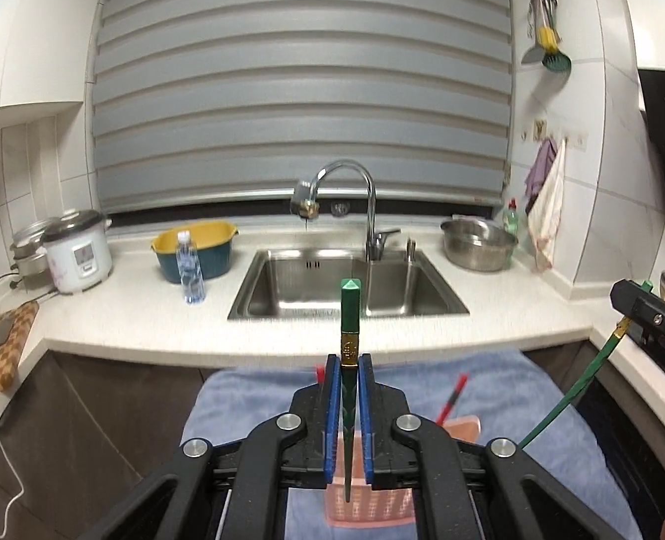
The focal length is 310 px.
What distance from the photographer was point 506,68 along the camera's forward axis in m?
0.873

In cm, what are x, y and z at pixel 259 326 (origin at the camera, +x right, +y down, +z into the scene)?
(-15.7, 12.1, 64.0)

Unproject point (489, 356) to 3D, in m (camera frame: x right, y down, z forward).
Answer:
(0.342, 0.186, 0.585)

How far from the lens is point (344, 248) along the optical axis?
1.072 metres

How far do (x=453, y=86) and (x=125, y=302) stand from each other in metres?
1.288

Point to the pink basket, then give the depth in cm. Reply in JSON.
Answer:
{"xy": [373, 507], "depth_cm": 27.2}

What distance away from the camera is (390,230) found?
1026mm

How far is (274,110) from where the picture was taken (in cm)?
93.2

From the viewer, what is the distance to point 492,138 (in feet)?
3.274

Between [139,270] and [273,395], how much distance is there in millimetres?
702

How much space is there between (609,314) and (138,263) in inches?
62.67

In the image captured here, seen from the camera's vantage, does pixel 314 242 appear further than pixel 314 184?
Yes

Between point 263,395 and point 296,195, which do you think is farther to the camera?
point 296,195

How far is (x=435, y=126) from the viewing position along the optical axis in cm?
98.3

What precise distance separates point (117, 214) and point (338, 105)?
99.3 cm

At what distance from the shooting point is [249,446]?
6.3 cm

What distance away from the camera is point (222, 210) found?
1096mm

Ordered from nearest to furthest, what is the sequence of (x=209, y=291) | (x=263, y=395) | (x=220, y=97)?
(x=263, y=395)
(x=209, y=291)
(x=220, y=97)
